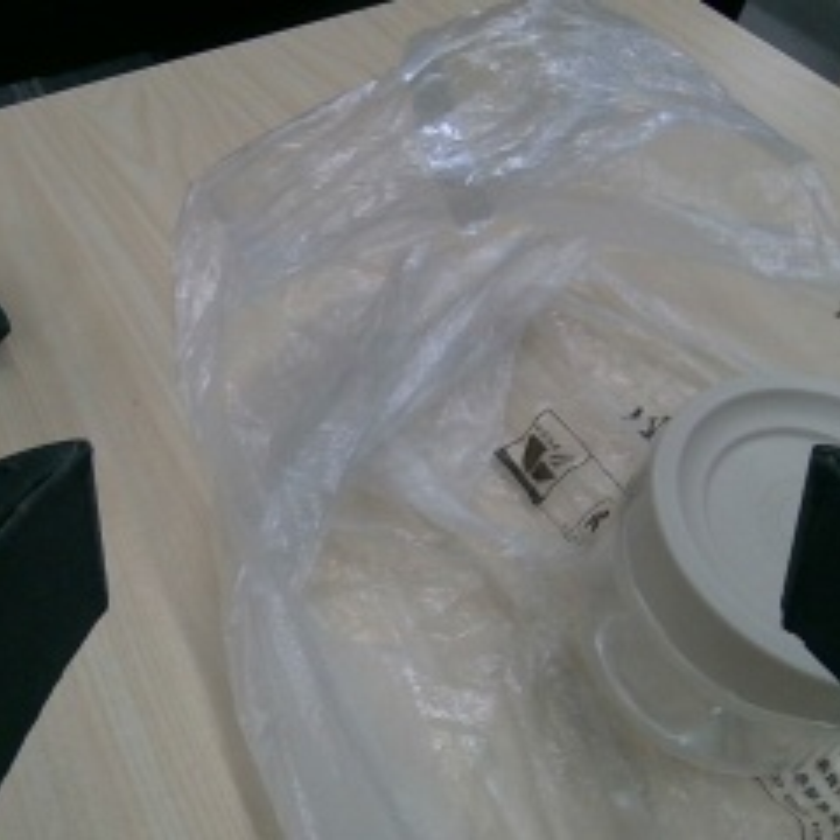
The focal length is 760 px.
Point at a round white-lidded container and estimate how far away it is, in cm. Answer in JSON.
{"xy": [722, 687], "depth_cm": 16.6}
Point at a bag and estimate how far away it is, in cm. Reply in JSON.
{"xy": [523, 243], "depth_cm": 28.2}
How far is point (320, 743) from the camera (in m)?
0.194
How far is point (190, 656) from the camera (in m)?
0.234
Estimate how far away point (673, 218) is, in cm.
21.1
